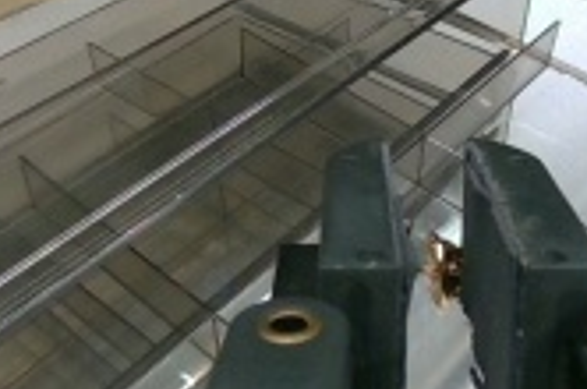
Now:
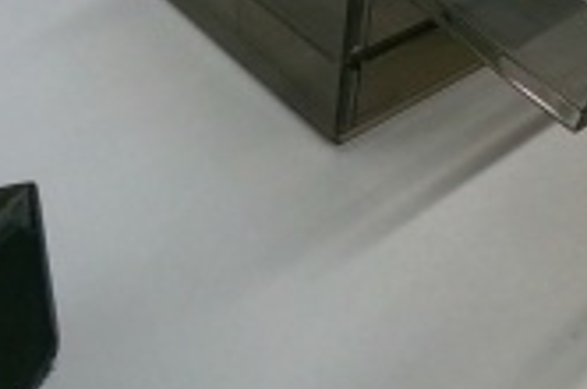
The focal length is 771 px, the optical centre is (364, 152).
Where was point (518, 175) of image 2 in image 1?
out of view
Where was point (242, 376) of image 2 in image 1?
out of view
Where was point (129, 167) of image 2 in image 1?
out of view
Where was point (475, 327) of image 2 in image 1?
out of view
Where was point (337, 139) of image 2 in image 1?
out of view
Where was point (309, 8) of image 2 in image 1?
out of view
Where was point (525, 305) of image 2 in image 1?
out of view
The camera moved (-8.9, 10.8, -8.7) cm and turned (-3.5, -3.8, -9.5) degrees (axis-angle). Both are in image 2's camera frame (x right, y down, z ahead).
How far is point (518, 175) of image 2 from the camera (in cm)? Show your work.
Same point in image 1: out of view, so can't triangulate
Estimated depth ≈ 26.9 cm
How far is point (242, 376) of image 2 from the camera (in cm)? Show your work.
Same point in image 1: out of view, so can't triangulate
Estimated depth ≈ 20.4 cm
